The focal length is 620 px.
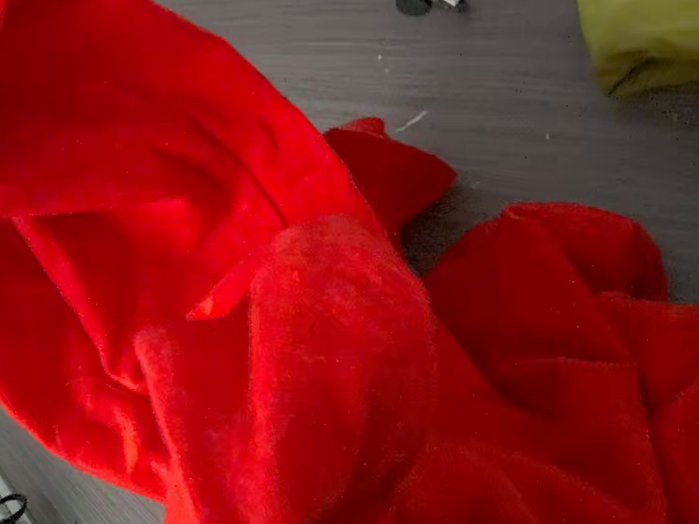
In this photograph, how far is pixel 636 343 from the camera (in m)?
0.241

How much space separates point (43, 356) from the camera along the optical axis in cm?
13.9

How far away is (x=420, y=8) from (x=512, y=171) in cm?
12.8

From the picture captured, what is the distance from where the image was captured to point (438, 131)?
374mm

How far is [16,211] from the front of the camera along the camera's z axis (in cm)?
11.4

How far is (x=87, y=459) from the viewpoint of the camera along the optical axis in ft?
0.462

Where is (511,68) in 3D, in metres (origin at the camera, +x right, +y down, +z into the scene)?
(0.087, -0.102, 0.354)

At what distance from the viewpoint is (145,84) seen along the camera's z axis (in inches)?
4.93

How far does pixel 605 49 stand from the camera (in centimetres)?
29.4

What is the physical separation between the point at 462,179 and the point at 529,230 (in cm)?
9.4

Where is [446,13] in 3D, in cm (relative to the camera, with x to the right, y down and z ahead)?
(5.8, -14.6, 38.9)

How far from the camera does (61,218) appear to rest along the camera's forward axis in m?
0.132

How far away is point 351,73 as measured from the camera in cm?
42.5

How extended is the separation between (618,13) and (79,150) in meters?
0.247

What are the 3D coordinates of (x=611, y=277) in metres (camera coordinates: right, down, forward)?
(0.102, 0.004, 0.271)
